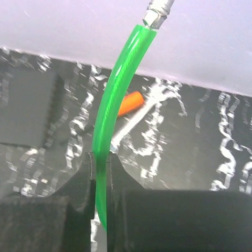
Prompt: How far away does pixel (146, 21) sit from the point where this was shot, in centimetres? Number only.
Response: 11.2

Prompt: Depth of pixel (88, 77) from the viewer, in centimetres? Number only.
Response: 48.0

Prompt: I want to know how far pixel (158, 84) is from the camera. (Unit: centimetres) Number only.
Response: 46.0

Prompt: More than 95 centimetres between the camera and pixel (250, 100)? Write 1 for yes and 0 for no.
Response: 0

